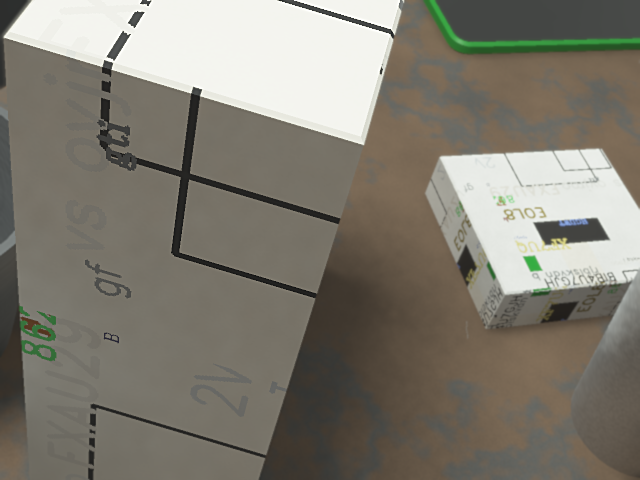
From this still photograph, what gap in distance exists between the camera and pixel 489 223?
0.408 metres

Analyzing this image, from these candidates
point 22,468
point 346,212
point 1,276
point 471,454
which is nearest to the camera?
point 1,276

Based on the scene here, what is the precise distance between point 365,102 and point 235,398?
0.082 metres

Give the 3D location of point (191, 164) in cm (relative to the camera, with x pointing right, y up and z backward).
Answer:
(-2.2, 1.3, -16.0)

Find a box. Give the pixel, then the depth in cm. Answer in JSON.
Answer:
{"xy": [538, 233], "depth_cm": 41.0}

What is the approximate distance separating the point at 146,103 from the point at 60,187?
0.096 feet

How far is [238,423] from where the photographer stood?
215 mm

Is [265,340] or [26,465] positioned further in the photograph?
[26,465]

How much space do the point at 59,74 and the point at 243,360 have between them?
0.239 feet

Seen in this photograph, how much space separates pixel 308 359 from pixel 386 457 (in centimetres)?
4.9

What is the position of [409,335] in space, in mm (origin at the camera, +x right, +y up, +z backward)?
(37, -39, -392)

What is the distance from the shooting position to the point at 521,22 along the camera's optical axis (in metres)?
0.548

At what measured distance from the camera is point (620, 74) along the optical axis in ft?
1.797

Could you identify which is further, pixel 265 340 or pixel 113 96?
pixel 265 340

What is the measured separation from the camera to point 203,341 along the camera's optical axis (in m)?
0.196

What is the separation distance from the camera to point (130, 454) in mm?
236

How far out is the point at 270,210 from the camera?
164mm

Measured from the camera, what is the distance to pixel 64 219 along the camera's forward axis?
177 millimetres
